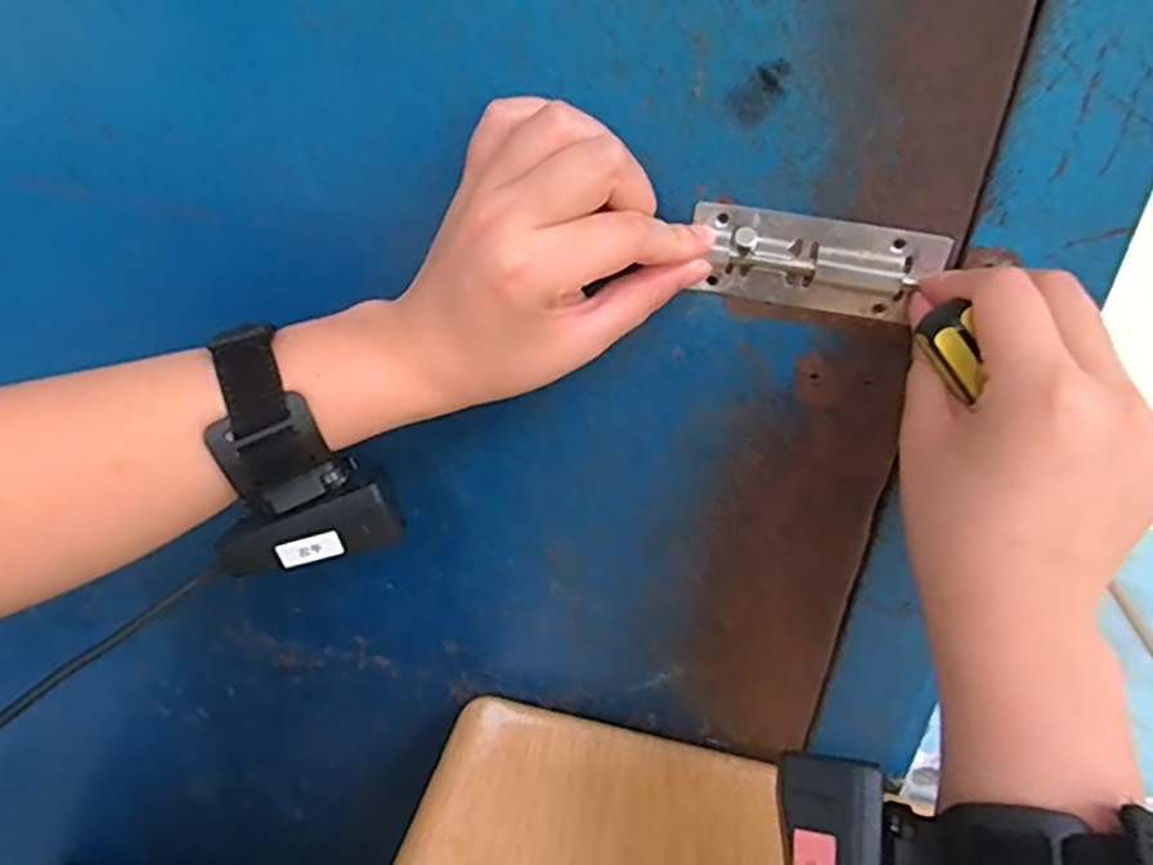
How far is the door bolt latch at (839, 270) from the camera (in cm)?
28.2
